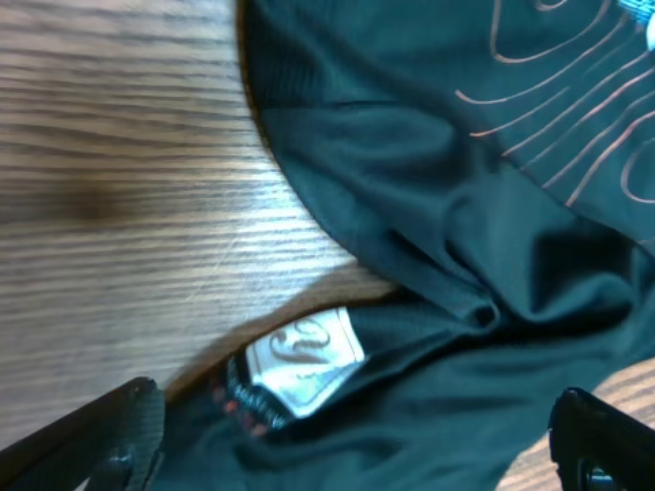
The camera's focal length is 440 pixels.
Between the spot at x=651, y=96 and the spot at x=393, y=160, the one that lies farther from the camera is the spot at x=651, y=96.
Between the spot at x=107, y=141 and the spot at x=603, y=240, the one that lies farther from the camera is the spot at x=603, y=240.
The camera is separated from the spot at x=206, y=173 by 14 centimeters.
The distance between the lens and the spot at x=48, y=419 is 15 centimeters.
The spot at x=464, y=59 sits 14 centimeters from the camera.
Straight-line distance, the spot at x=107, y=141 to the spot at x=48, y=419: 9 centimeters.
Between the spot at x=393, y=160 and the spot at x=651, y=96, the distance is 11 centimeters.
